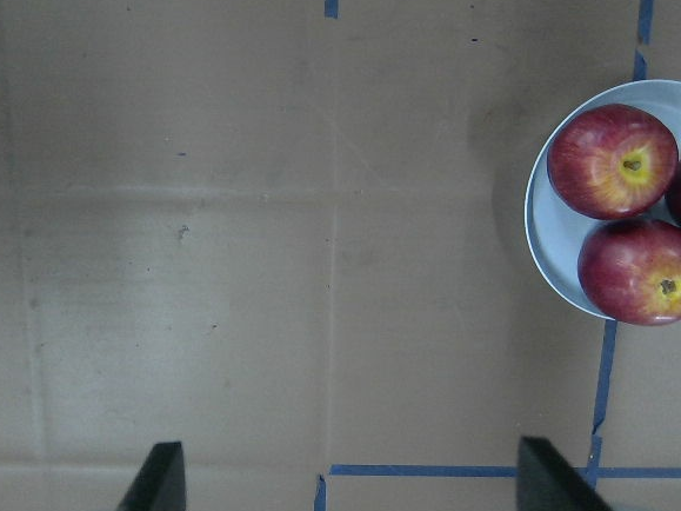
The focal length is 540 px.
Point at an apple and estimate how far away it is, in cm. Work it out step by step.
Location: (614, 156)
Opposite edges: (584, 215), (638, 108)
Span in pixels = sqrt((638 - 584)**2 + (215 - 108)**2) = 120 px
Actual span ~ 7.7 cm
Depth = focal length * actual span / span in pixels = 540 * 7.7 / 120 = 34.6 cm
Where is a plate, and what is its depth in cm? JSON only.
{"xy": [556, 229], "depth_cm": 42.6}
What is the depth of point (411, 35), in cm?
40.7
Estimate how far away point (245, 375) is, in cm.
45.5
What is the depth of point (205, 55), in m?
0.409
